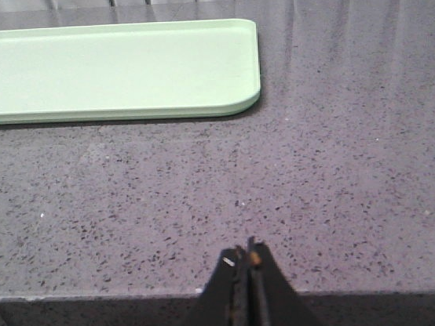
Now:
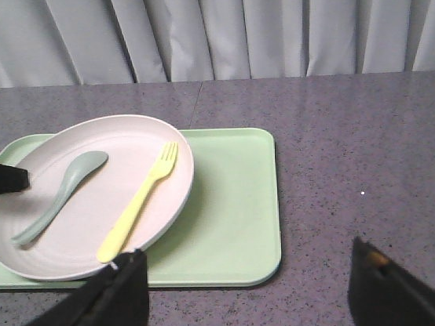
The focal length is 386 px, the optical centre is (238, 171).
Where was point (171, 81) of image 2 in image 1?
[150, 3]
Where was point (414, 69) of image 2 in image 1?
out of view
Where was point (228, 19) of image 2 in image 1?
out of view
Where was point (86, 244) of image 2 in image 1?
[42, 95]
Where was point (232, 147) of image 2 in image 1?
[211, 36]
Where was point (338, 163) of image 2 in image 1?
[326, 42]
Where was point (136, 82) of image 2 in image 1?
[113, 5]
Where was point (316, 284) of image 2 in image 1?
[299, 114]
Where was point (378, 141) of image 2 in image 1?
[367, 28]
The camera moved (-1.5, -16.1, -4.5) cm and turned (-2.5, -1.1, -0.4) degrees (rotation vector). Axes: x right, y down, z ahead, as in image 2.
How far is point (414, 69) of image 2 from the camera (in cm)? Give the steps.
Match in image 1: out of view, so can't triangulate
Depth ≈ 69.9 cm
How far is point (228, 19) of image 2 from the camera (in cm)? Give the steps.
Match in image 1: out of view, so can't triangulate
Depth ≈ 66.1 cm
